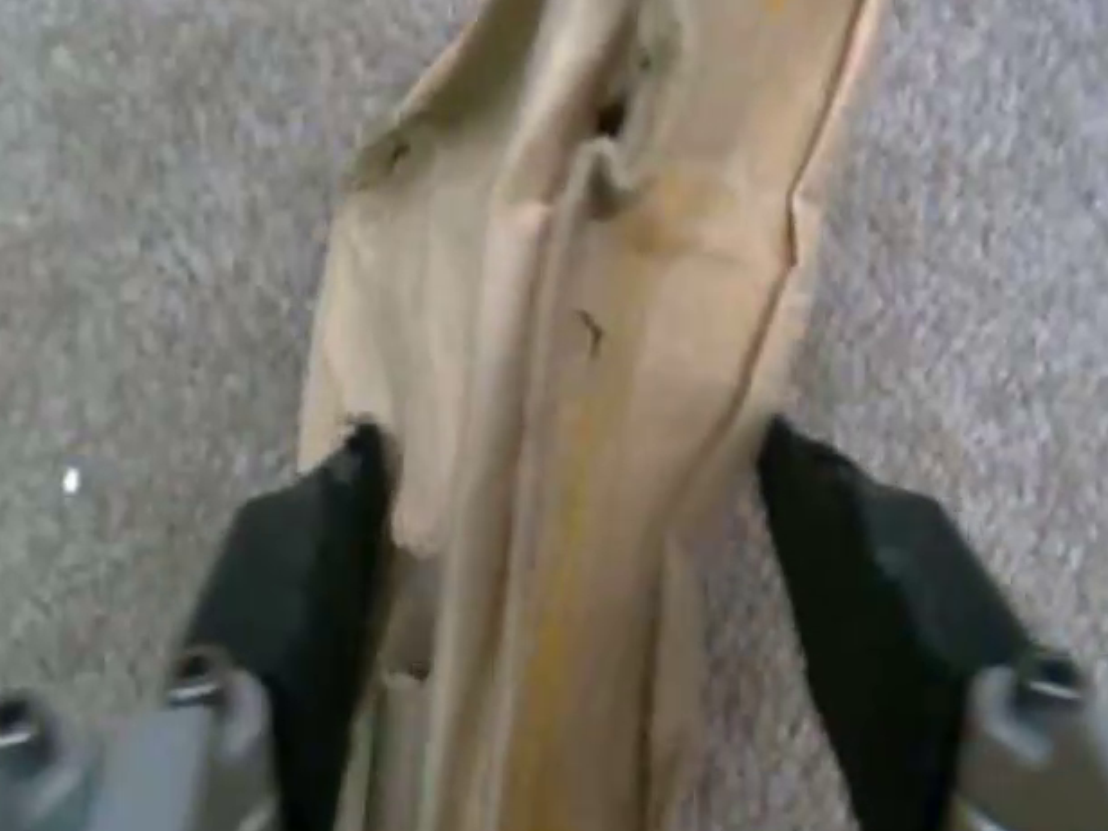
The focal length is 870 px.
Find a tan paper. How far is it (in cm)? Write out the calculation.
Position in the image: (663, 278)
Edges: (305, 402), (724, 494)
Apparent span = sqrt((724 - 305)^2 + (494 - 402)^2) = 429 px
Real span ≈ 6.5 cm
Depth = focal length * real span / apparent span = 870 * 6.5 / 429 = 13.2 cm
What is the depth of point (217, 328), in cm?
13.8
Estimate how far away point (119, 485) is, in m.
0.134
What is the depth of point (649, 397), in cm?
12.3
